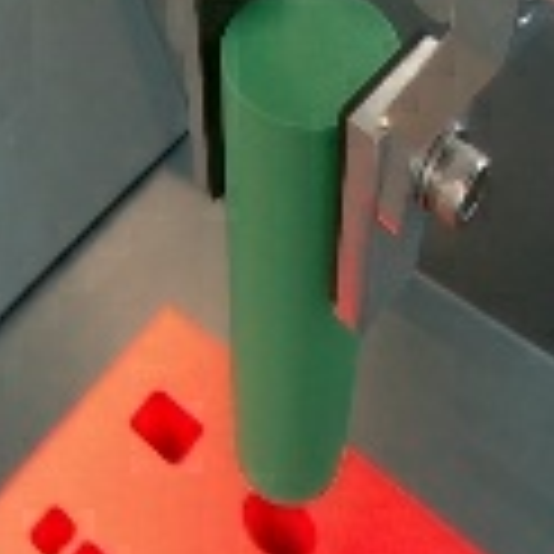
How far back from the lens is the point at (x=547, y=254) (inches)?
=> 16.8 in
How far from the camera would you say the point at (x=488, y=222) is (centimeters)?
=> 44.4 cm
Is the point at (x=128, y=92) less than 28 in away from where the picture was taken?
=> yep
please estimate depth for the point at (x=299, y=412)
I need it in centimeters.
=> 16.6 cm
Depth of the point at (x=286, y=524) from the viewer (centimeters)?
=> 35.1 cm
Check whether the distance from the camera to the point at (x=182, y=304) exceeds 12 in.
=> yep
